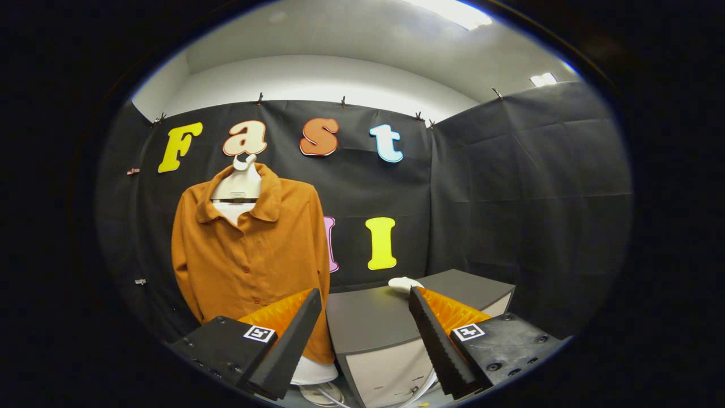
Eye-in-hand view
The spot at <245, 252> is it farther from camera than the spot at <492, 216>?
No
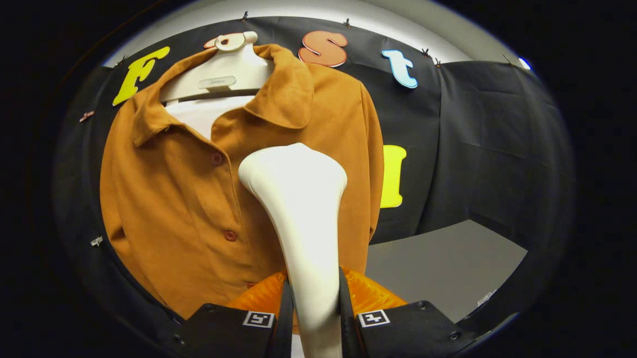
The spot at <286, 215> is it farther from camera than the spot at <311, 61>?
No
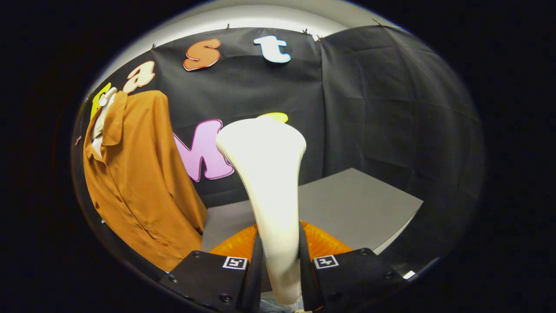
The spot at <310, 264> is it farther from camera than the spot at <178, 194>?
No
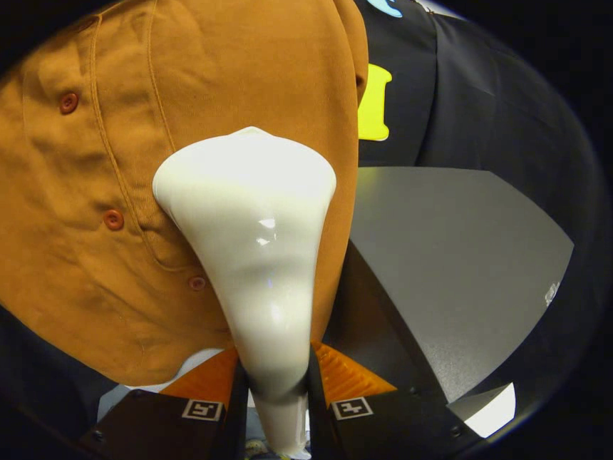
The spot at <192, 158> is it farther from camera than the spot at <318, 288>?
No
